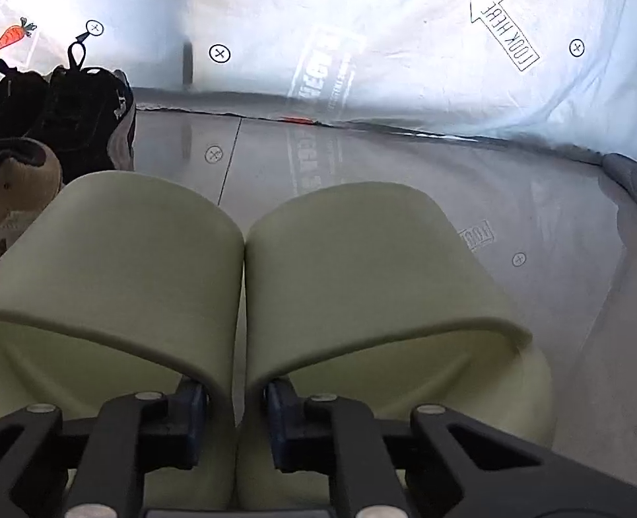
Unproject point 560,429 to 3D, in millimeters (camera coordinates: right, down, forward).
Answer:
(143, 96, 250)

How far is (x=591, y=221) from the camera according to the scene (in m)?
0.52

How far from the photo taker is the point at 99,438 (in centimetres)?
7.2

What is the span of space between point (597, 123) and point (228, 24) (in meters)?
0.61

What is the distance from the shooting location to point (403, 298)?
0.13 m

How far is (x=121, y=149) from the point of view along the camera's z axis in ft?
1.30

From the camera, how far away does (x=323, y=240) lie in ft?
0.51

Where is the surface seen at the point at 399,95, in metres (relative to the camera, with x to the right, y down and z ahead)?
(0.122, -0.232, 0.681)

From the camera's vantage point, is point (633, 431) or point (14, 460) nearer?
point (14, 460)

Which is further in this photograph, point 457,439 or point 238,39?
point 238,39

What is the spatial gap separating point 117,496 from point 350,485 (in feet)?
0.11

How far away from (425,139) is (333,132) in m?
0.14

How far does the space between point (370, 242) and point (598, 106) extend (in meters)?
0.76

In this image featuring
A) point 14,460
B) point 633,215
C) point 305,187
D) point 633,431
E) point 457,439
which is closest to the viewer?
point 14,460

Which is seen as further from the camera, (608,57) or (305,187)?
(608,57)

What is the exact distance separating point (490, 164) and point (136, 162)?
0.44 metres

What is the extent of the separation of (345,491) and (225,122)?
59.8cm

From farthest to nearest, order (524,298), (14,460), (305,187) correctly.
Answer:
(305,187) → (524,298) → (14,460)

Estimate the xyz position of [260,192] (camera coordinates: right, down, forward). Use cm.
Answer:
(-5.1, -5.9, 44.1)

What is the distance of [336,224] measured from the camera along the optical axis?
0.526 ft

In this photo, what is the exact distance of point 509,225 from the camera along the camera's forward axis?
18.50 inches

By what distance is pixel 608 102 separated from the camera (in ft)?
2.30

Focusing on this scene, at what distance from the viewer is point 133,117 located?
1.475ft
